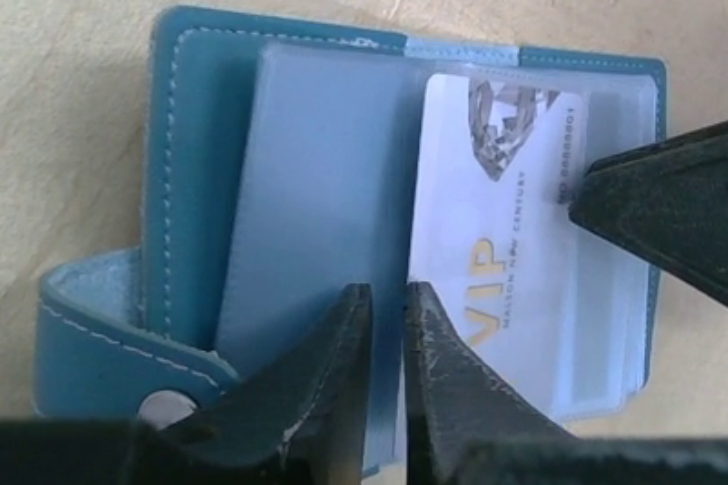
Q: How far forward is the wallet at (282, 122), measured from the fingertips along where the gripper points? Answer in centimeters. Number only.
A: 1.5
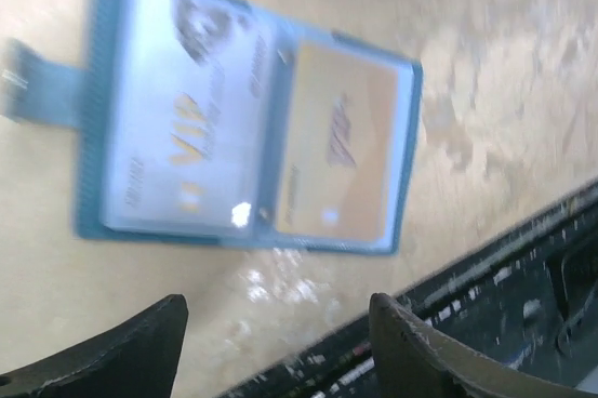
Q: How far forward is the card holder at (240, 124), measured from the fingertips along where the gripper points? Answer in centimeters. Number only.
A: 7.1
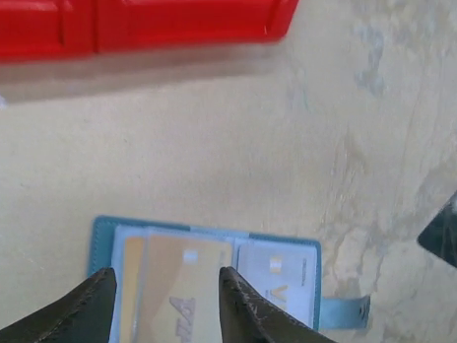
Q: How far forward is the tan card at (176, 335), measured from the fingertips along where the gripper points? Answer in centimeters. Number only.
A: 1.6
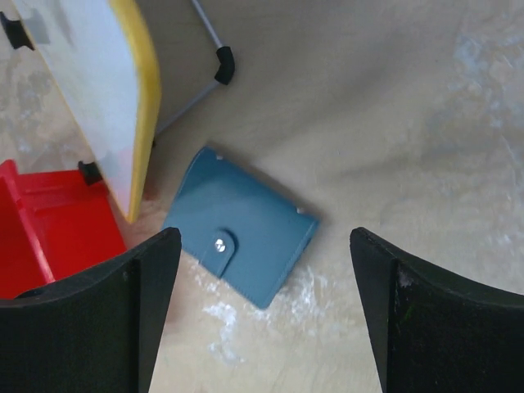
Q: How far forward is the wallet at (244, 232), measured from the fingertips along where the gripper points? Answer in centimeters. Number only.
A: 4.4
